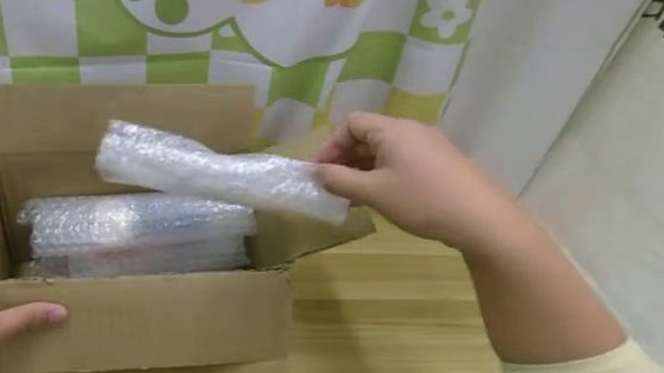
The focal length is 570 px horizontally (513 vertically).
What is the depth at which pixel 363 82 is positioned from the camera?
713 millimetres

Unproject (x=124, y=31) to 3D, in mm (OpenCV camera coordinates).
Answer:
(-212, -179, 557)

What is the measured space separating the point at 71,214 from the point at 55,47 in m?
0.204

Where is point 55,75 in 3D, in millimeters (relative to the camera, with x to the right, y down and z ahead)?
(-297, -135, 568)

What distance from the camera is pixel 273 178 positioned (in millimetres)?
413

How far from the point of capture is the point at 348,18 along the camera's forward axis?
0.606 m

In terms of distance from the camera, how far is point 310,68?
2.164ft

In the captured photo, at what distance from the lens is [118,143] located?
0.410 meters

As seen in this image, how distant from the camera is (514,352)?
1.192 feet

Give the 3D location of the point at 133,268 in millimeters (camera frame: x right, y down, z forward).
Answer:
(-190, 90, 528)

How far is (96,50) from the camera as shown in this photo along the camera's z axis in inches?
22.48

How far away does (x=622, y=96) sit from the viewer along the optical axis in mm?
786

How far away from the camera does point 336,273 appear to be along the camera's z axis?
0.713 m

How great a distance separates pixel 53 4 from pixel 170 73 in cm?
14.8
